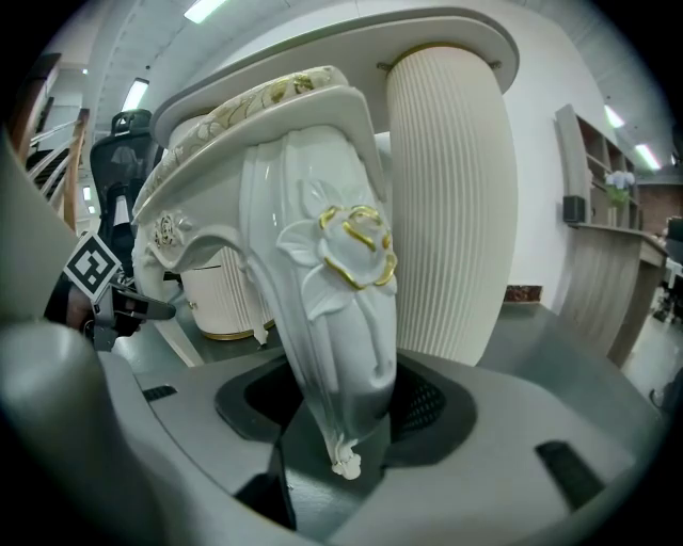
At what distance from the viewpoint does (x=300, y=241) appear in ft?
0.248

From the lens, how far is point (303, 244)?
76 mm

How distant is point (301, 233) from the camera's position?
7.5cm
